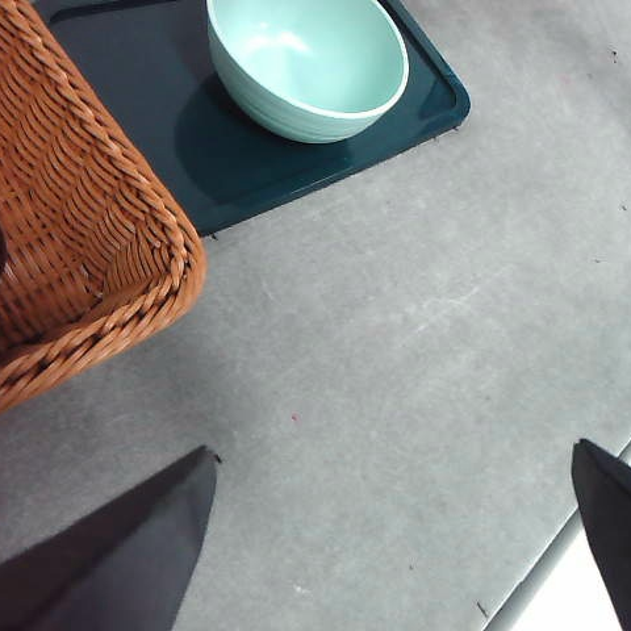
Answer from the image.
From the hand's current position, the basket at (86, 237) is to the left.
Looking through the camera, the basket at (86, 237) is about 279 mm away.
